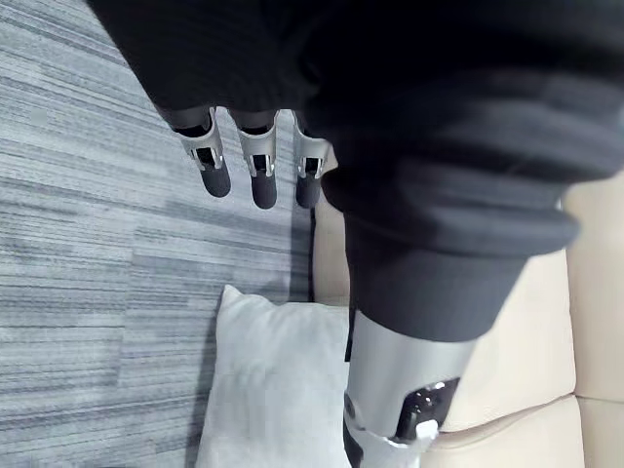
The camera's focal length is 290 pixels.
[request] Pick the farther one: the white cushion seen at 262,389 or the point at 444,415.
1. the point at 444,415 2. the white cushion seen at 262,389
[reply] 2
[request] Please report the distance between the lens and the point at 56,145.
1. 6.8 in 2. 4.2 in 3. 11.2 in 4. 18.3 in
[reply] 4
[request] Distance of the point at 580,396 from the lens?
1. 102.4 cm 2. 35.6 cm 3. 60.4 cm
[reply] 3
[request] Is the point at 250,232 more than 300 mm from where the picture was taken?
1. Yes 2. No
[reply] 1
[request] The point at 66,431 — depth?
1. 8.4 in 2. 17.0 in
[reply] 2
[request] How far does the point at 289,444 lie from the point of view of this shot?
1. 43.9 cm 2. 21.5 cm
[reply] 1
